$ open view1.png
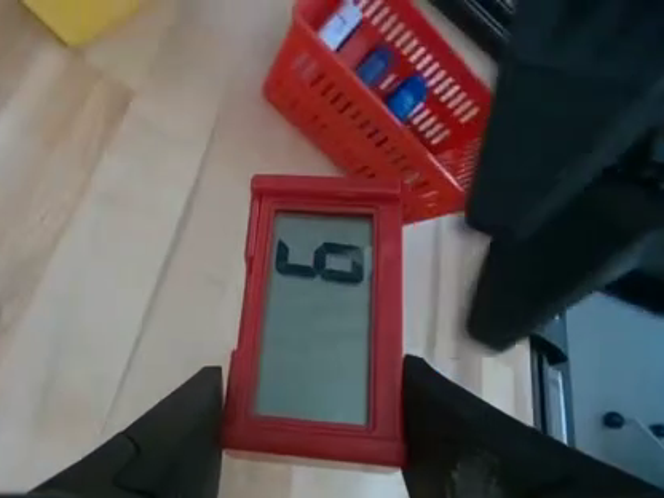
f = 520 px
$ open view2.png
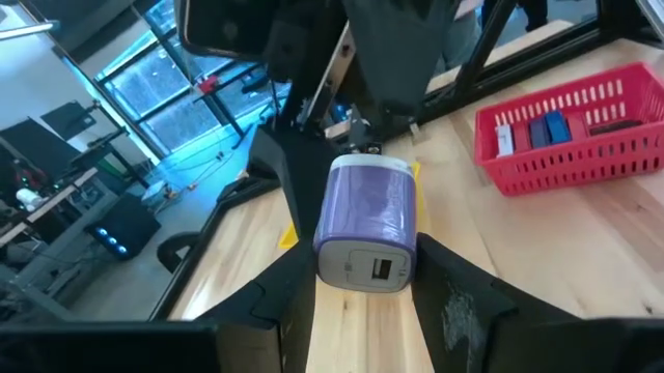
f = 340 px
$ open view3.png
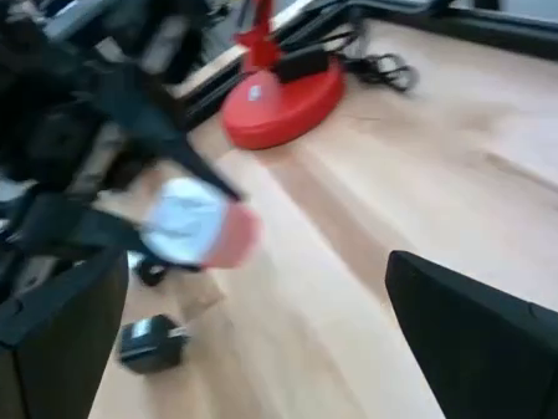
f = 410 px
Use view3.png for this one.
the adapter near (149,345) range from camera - 290 mm
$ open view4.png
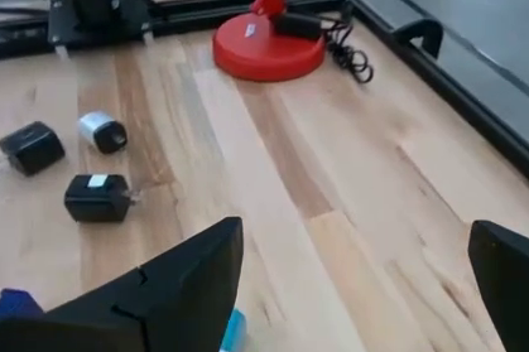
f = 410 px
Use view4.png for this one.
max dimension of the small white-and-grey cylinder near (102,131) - 50 mm
